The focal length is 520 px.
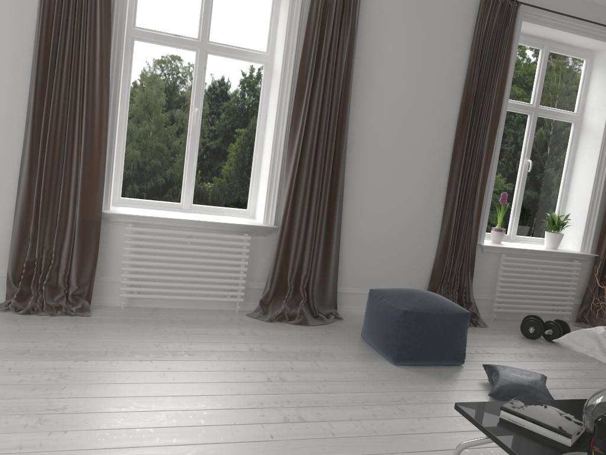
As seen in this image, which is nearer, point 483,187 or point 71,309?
point 71,309

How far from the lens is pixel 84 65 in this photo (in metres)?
3.39

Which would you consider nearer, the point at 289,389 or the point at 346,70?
the point at 289,389

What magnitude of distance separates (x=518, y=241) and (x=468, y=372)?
7.41 feet

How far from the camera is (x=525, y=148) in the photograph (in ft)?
16.6

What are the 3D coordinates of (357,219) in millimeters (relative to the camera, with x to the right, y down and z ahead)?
(439, -65, 4250)

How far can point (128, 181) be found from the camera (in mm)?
4012

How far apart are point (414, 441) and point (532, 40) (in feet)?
13.2

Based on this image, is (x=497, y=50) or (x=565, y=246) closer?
(x=497, y=50)

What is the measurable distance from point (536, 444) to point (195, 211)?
2995 millimetres

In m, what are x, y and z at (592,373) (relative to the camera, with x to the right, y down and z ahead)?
(2.01, 1.01, 3.64)

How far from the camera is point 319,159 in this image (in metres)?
3.91

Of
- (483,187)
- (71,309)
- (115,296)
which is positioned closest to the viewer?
(71,309)

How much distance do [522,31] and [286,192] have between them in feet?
8.99

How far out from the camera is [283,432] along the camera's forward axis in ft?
7.61

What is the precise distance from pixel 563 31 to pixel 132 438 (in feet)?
15.3

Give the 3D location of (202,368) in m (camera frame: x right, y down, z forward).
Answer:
(-0.55, 0.77, 2.89)

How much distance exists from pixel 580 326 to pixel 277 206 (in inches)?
124

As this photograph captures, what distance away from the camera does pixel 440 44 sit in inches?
167

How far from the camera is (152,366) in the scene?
2825 millimetres

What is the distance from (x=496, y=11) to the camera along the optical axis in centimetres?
423

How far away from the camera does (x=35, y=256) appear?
3482 mm

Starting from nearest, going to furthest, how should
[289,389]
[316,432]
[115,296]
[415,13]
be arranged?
[316,432]
[289,389]
[115,296]
[415,13]
